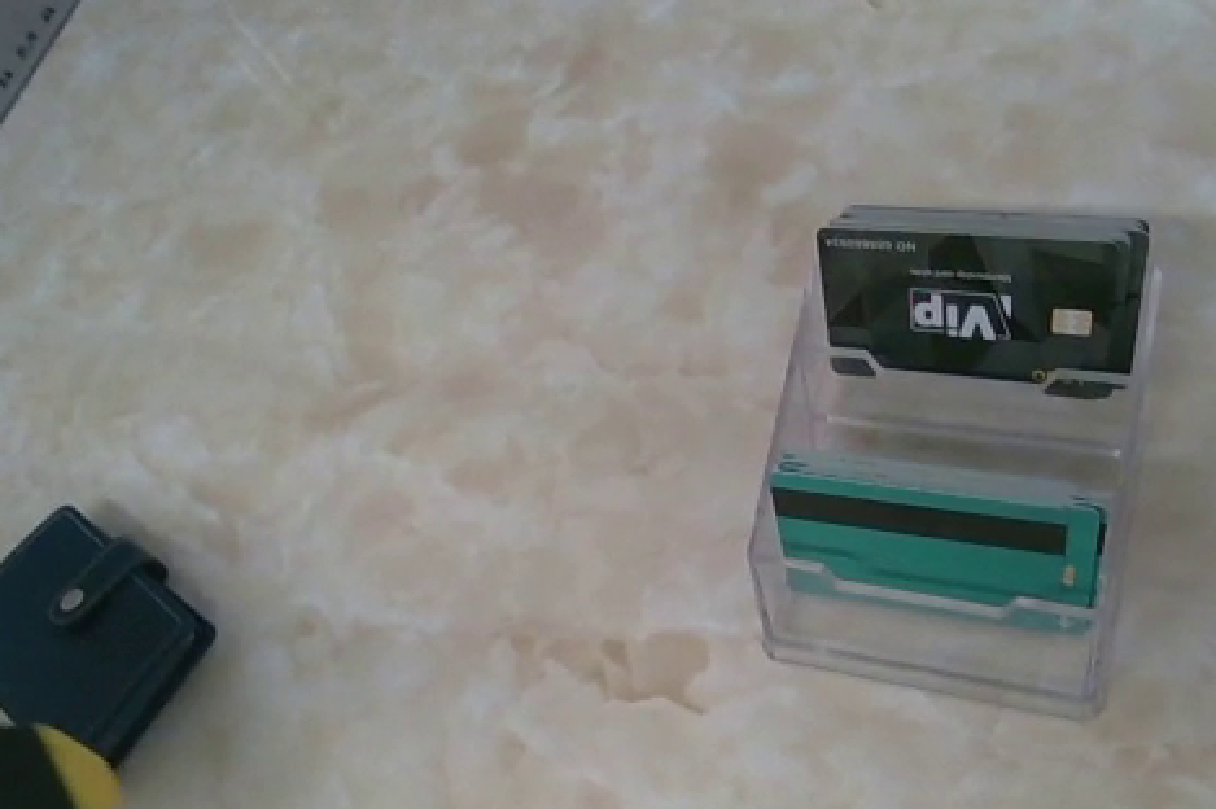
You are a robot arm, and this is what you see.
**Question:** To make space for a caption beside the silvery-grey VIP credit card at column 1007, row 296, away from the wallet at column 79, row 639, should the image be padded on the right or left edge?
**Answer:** right

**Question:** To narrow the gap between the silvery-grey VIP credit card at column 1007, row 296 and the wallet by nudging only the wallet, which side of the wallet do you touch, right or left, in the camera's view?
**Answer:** left

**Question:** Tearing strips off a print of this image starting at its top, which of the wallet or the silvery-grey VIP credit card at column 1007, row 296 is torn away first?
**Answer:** the silvery-grey VIP credit card

